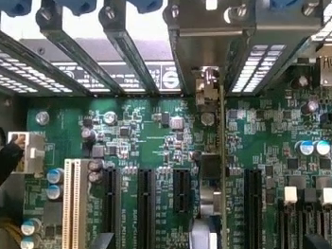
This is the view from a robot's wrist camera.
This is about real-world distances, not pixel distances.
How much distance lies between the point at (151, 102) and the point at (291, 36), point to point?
11.8cm
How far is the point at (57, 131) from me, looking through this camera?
22.8cm
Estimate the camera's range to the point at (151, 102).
22.5cm
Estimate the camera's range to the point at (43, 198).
22.2cm
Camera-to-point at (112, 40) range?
12.9cm
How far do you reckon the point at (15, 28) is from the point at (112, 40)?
3.2cm
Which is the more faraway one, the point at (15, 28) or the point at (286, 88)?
The point at (286, 88)
